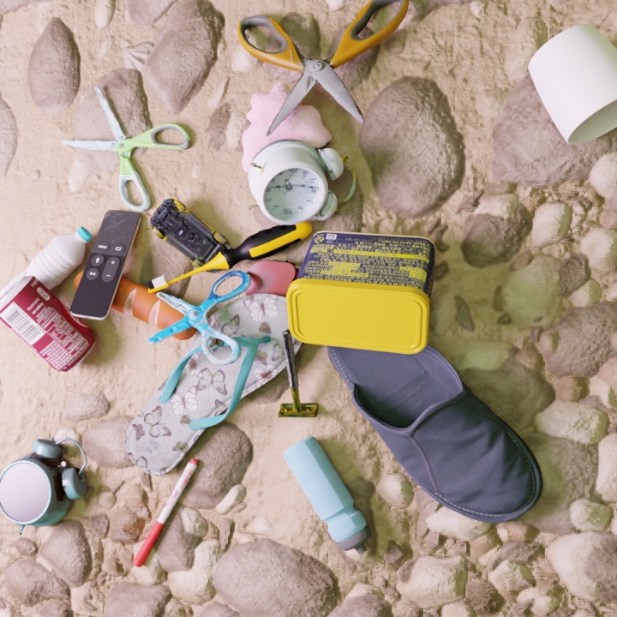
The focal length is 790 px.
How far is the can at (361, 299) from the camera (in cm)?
79.5
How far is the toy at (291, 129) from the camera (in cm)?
87.3
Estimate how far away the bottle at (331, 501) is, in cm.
83.0
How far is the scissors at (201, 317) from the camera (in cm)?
85.6
